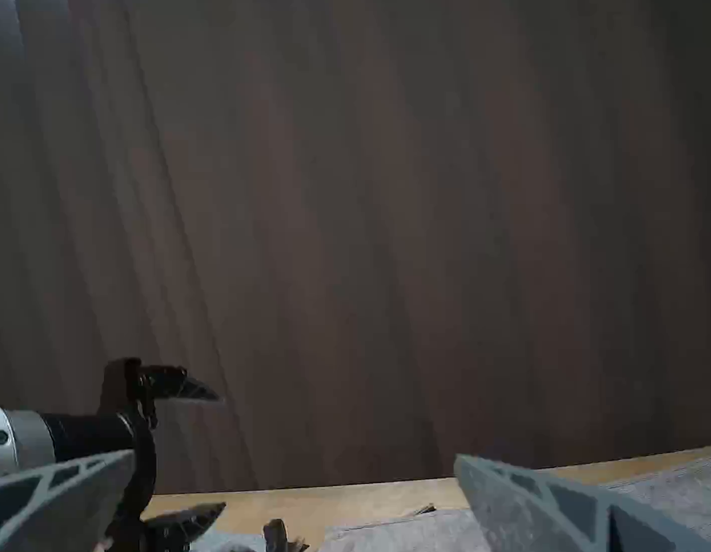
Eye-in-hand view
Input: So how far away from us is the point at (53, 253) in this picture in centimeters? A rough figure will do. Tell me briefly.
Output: Somewhere near 124cm.
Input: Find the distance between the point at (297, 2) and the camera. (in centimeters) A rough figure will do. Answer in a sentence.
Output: The camera is 99cm from the point at (297, 2).
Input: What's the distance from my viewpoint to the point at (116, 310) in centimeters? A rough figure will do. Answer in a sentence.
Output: The camera is 121cm from the point at (116, 310).
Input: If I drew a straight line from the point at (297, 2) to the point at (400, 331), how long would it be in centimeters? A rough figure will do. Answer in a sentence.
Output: The distance is about 71cm.
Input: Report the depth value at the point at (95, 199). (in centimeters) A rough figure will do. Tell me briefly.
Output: About 118cm from the camera.
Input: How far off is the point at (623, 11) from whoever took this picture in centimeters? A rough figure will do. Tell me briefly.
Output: Close to 83cm.
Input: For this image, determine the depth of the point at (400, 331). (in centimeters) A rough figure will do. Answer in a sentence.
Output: I'd estimate 103cm.
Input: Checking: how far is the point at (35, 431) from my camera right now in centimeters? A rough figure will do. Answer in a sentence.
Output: The depth is 25cm.
